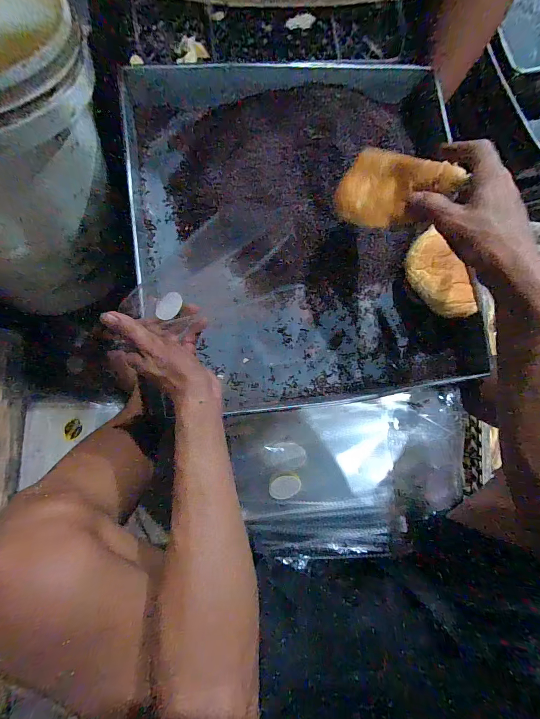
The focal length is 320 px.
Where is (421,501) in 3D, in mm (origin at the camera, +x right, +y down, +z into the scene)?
(199, 185, 420)

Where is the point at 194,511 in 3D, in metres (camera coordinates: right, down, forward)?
(-0.065, 0.130, 0.276)

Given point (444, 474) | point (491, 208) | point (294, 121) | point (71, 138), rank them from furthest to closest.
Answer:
1. point (294, 121)
2. point (444, 474)
3. point (71, 138)
4. point (491, 208)

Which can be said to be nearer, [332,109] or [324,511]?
[324,511]

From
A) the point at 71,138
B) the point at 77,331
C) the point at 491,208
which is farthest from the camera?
the point at 77,331

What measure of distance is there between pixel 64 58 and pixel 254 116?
0.786ft

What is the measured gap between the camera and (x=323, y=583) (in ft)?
1.29

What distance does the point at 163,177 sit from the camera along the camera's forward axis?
0.46 meters

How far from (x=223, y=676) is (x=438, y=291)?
463 mm

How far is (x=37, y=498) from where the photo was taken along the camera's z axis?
0.29m

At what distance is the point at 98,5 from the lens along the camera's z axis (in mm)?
404

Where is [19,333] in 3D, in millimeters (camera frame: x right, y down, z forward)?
(-415, -44, 534)

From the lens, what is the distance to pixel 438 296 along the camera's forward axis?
436mm

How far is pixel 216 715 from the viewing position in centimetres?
22.5

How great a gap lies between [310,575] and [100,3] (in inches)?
30.07

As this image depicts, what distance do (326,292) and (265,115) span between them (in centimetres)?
27.0

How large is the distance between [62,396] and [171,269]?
0.37 metres

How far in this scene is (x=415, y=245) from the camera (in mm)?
446

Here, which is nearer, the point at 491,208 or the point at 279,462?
the point at 491,208

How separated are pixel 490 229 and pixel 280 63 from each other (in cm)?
40.2

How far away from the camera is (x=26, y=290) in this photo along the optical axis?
1.760 ft

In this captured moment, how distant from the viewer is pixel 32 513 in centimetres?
27.0

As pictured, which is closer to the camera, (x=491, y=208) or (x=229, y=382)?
(x=491, y=208)
